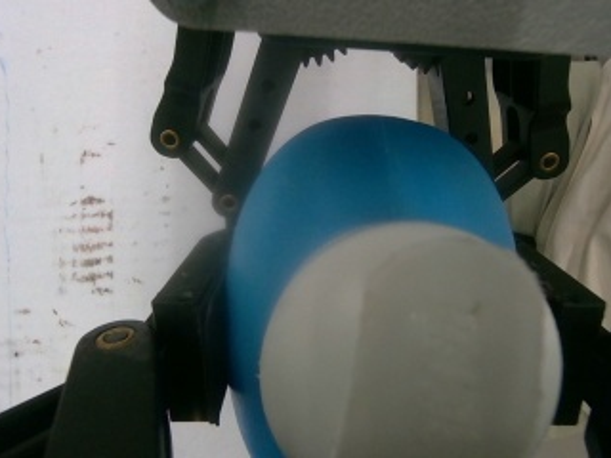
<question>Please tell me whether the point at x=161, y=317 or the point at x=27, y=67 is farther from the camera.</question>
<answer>The point at x=27, y=67.</answer>
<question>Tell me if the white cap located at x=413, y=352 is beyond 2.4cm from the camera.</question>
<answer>Yes.</answer>
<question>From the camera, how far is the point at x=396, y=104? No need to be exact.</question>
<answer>31cm.</answer>
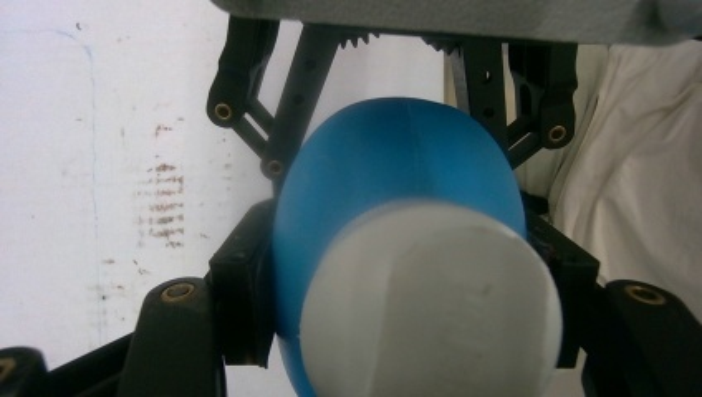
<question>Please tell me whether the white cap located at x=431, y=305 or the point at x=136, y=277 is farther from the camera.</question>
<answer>The point at x=136, y=277.</answer>
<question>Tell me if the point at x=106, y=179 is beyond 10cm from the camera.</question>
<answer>Yes.</answer>
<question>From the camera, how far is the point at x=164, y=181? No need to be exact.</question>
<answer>31cm.</answer>
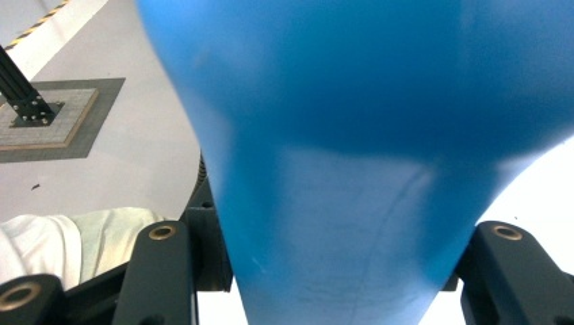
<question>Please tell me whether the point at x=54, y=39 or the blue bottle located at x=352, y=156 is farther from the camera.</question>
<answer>The point at x=54, y=39.</answer>
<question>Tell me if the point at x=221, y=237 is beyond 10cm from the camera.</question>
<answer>No.</answer>
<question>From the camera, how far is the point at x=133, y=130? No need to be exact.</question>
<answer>71cm.</answer>
